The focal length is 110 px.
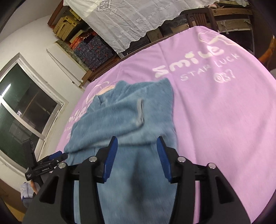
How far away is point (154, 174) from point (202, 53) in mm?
333

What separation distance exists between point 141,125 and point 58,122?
1340 millimetres

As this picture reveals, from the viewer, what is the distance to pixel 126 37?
37.04 inches

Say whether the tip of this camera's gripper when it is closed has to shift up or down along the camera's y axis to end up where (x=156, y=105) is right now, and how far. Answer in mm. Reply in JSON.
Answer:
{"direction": "up", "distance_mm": 49}

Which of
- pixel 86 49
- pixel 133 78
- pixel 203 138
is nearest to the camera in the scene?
pixel 203 138

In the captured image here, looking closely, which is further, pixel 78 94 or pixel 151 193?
pixel 78 94

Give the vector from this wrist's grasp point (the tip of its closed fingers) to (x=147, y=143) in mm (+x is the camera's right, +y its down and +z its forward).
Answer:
(15, 11, 29)

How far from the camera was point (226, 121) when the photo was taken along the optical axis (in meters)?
0.118

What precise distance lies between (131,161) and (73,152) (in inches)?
9.53

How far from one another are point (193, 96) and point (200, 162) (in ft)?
0.402

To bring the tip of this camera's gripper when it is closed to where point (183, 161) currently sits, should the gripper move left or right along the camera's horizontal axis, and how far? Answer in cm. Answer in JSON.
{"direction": "right", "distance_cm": 3.6}

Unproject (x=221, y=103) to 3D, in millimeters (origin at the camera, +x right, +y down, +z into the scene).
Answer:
(146, -15, 137)

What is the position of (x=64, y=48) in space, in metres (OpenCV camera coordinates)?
(-1.132, -1.006, 1.144)

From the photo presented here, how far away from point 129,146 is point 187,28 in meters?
1.265

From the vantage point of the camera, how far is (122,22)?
79.1 cm

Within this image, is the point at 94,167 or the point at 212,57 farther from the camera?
the point at 212,57

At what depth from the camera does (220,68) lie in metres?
0.173

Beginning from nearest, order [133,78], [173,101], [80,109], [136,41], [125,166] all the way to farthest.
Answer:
[125,166]
[173,101]
[133,78]
[80,109]
[136,41]

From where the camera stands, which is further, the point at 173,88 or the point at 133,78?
the point at 133,78

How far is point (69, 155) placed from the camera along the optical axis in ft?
0.953

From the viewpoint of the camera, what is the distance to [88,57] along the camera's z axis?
136.3 cm

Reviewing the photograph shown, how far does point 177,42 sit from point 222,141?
0.442 m

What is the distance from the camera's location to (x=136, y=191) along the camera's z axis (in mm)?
118

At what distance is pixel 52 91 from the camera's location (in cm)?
108.7

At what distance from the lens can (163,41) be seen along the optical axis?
0.468 metres

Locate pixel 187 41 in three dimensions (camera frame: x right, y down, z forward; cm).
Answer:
(21.4, -30.3, 33.5)

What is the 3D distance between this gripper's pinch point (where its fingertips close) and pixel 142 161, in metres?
0.039
